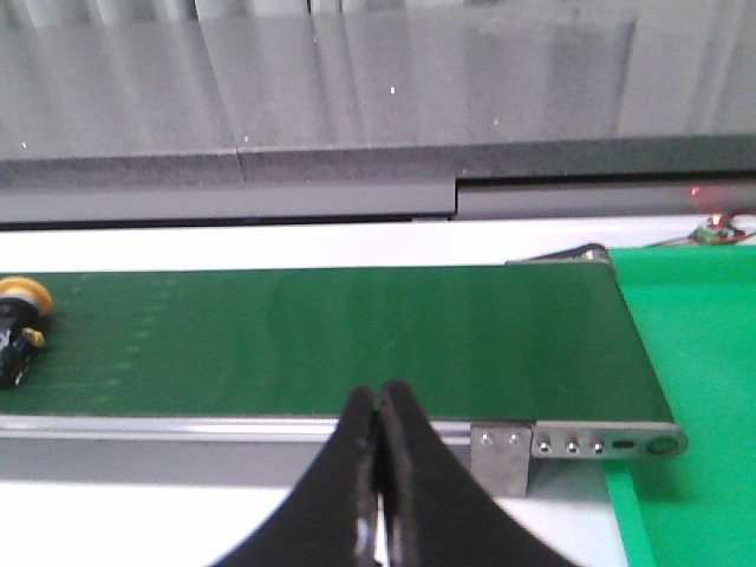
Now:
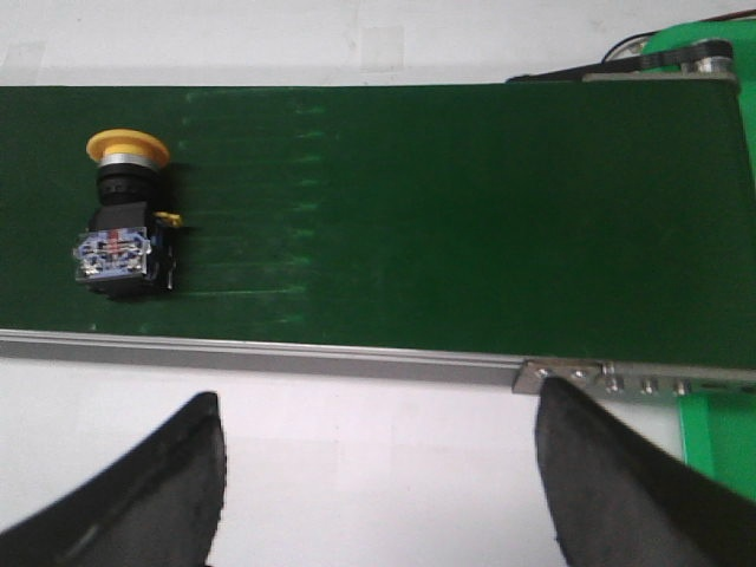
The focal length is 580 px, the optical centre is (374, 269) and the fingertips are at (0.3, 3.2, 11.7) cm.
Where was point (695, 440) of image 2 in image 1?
[627, 518]
